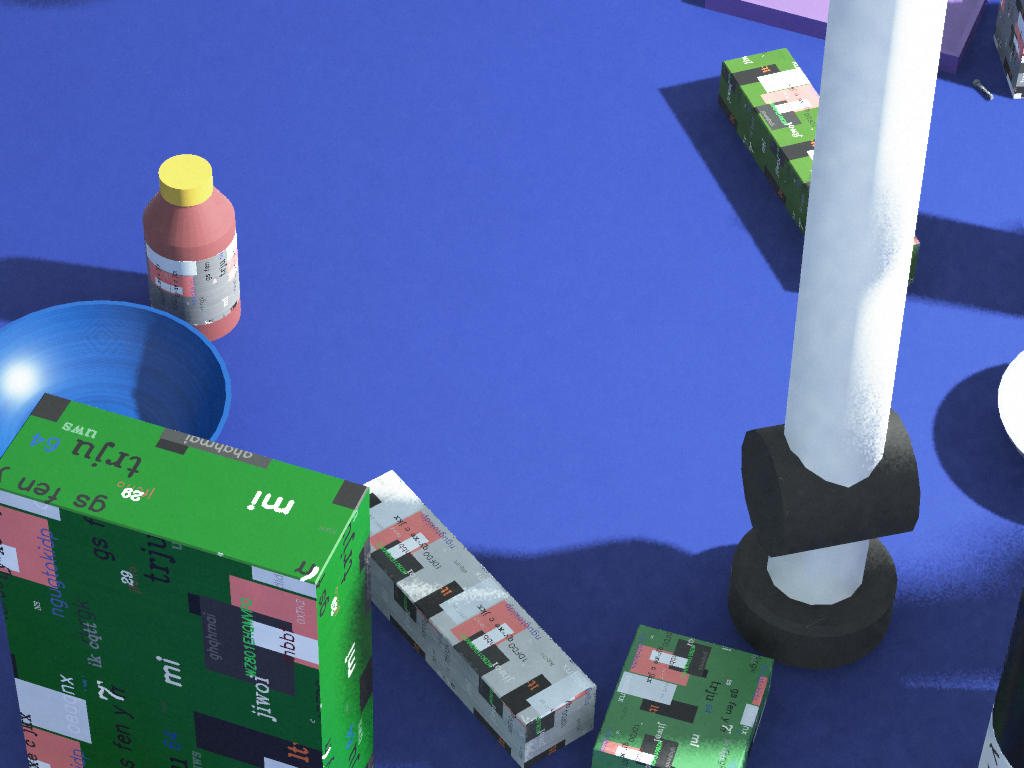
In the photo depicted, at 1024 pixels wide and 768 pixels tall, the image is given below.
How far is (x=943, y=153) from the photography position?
5.716 feet

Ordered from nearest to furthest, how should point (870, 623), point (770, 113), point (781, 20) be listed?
point (870, 623)
point (770, 113)
point (781, 20)

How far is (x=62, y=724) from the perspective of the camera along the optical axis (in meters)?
1.345

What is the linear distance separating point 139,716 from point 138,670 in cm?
3.7

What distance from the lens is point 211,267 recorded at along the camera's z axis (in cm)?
156.6

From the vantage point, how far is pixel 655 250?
1.671 m

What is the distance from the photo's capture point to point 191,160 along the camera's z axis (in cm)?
155.0

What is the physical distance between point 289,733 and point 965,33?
0.773 meters

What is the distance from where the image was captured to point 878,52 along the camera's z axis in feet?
3.905

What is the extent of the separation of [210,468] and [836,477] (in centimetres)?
32.4

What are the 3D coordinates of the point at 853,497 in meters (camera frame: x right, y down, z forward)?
(0.172, 0.057, 1.369)

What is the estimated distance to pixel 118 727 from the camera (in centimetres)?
132.9

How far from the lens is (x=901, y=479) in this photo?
4.508 feet

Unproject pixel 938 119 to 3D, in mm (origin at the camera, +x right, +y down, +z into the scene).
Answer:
(276, -171, 1766)

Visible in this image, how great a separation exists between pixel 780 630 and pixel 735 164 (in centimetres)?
40.5

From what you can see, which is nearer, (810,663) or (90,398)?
(810,663)

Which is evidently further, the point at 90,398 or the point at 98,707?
the point at 90,398
